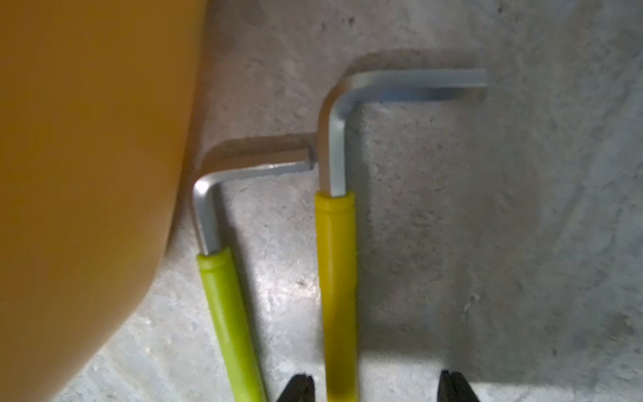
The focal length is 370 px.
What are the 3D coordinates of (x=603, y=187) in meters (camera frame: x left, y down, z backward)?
(-0.063, -0.003, -0.075)

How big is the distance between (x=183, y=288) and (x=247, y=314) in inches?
0.74

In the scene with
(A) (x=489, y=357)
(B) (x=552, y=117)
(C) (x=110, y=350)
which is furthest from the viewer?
(C) (x=110, y=350)

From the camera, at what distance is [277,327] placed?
0.10 m

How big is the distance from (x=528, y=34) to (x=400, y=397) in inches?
3.63

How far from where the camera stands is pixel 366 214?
89 millimetres

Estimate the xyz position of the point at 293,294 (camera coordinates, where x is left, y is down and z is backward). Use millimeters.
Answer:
(6, 23, -101)

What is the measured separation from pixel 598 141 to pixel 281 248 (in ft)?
0.25

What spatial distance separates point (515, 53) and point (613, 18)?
0.02 m

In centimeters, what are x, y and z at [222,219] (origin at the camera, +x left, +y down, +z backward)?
(2.4, 0.4, -9.8)

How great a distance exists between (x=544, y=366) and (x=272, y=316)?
73 mm

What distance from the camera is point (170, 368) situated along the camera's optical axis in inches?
4.61

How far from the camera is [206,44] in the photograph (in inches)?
3.32

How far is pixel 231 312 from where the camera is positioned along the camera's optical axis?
0.10m

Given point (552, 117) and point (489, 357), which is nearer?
point (552, 117)

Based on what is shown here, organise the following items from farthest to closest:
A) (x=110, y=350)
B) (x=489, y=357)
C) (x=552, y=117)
(x=110, y=350) → (x=489, y=357) → (x=552, y=117)

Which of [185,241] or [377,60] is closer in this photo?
[377,60]

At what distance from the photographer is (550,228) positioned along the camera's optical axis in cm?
8.1

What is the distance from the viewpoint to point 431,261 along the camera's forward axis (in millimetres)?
90

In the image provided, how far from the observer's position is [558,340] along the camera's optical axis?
0.294 feet

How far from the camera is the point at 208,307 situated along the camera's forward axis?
10.8cm

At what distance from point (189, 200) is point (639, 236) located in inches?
4.25
